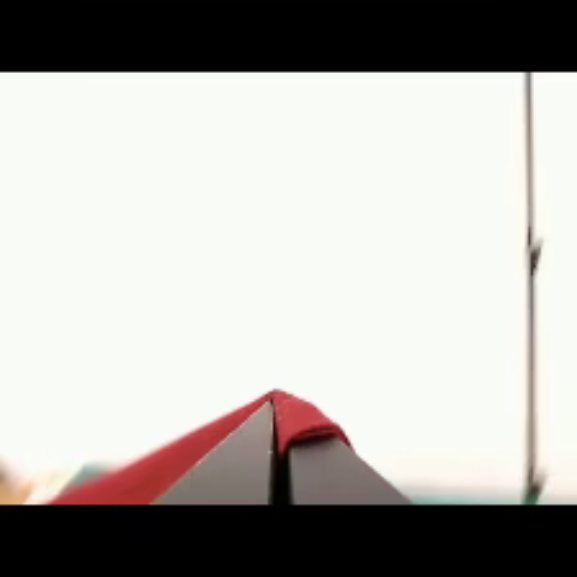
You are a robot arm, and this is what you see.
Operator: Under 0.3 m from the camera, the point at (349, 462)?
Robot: Yes.
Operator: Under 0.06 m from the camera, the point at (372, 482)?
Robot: No.
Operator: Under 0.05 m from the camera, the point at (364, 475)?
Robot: No.
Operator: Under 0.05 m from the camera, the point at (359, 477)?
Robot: No.
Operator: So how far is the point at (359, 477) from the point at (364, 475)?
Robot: 2 mm.
